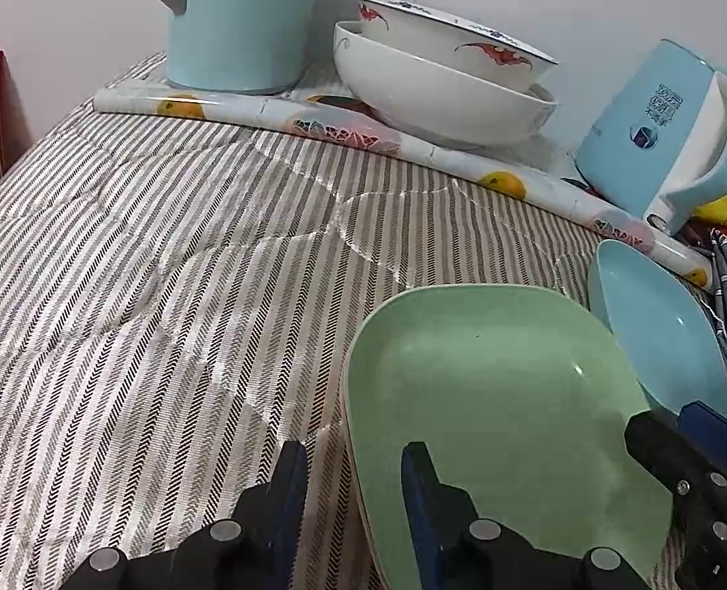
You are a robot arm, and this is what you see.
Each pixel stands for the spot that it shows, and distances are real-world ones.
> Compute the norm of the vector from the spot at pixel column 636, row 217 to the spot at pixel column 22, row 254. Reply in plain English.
The 3D distance between the spot at pixel column 636, row 217 and the spot at pixel column 22, row 254 comes to 495 mm.
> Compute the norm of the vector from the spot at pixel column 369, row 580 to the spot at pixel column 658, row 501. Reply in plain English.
The straight-line distance between the spot at pixel column 369, row 580 and the spot at pixel column 658, row 501 is 122 mm.
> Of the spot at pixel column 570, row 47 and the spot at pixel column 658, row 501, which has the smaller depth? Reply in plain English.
The spot at pixel column 570, row 47 and the spot at pixel column 658, row 501 differ in depth, and the closer of them is the spot at pixel column 658, row 501.
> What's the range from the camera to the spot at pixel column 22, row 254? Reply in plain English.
From the lens, the spot at pixel column 22, row 254 is about 168 mm away.
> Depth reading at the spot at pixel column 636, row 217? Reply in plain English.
In camera coordinates, the spot at pixel column 636, row 217 has a depth of 336 mm.
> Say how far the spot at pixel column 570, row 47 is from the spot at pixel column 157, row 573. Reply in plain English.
Between the spot at pixel column 570, row 47 and the spot at pixel column 157, row 573, the distance is 537 mm.
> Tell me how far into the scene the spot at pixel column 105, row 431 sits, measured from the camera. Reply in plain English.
The image puts the spot at pixel column 105, row 431 at a depth of 128 mm.
